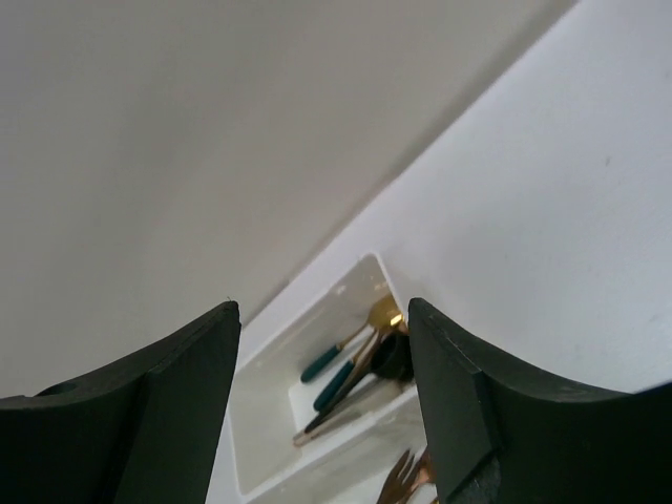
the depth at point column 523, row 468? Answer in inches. 2 in
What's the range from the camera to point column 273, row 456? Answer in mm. 472 mm
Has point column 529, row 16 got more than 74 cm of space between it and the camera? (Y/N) N
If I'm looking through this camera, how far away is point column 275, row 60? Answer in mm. 392 mm
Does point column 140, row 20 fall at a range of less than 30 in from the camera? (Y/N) Y
